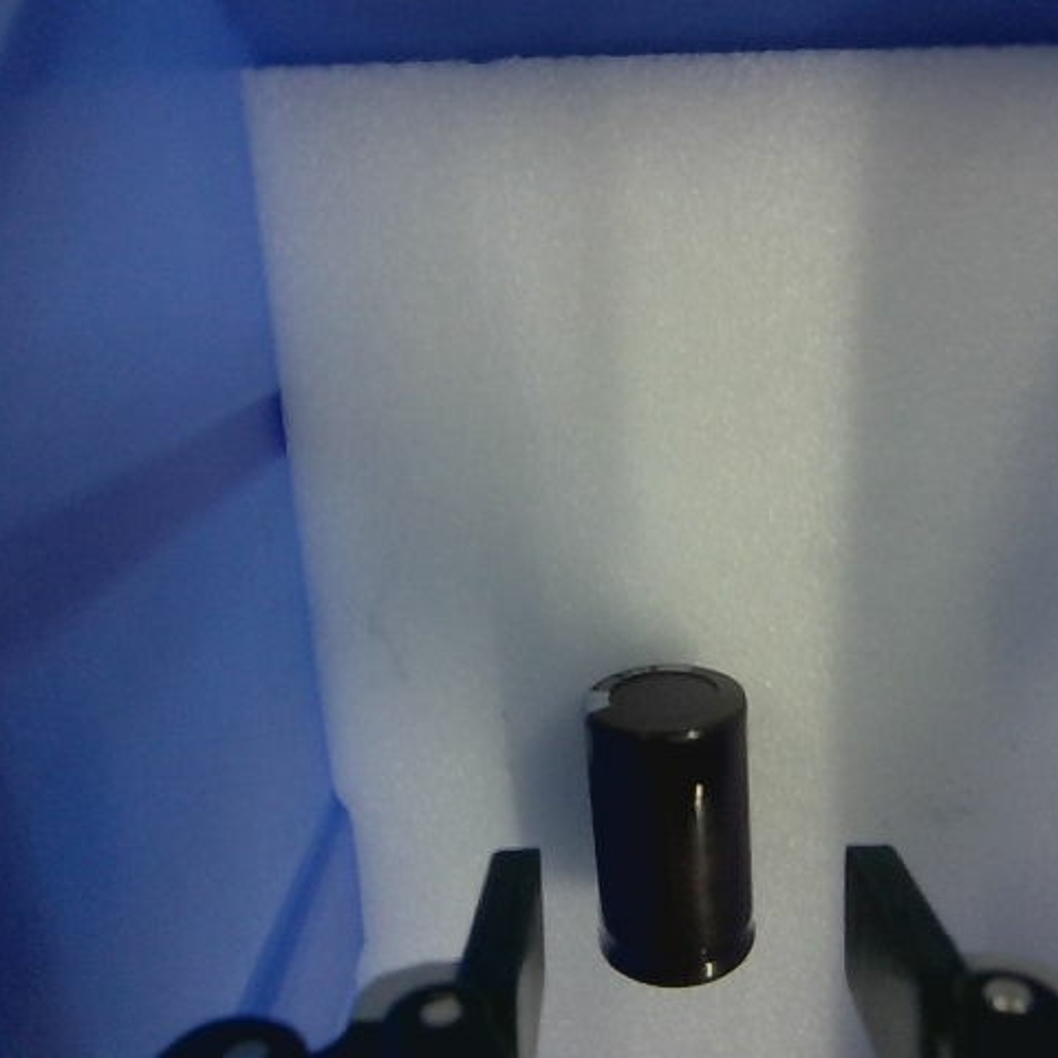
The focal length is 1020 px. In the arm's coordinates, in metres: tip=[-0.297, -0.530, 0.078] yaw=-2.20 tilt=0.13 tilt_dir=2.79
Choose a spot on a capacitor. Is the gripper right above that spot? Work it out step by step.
Capacitor: pixel (666, 726)
Going straight down, the gripper lands at: (675, 816)
Offset right in the image ~ -0.002 m
Offset up in the image ~ 0.017 m
Image right, in the arm's axes = (cos(yaw), sin(yaw)) = (cos(-2.20), sin(-2.20)) = (-0.589, -0.808)
Image up, in the arm's axes = (-sin(yaw), cos(yaw)) = (0.808, -0.589)
Move = offset right * image right + offset up * image up = -0.002 * (-0.589, -0.808) + 0.017 * (0.808, -0.589) = (0.015, -0.008) m
New position = tip + move = (-0.297, -0.530) + (0.015, -0.008) = (-0.282, -0.538) m
Length of the move = sqrt(0.015**2 + (-0.008)**2) = 0.017 m
Lined up (within 0.02 m)? 0.017 < 0.02, so yes
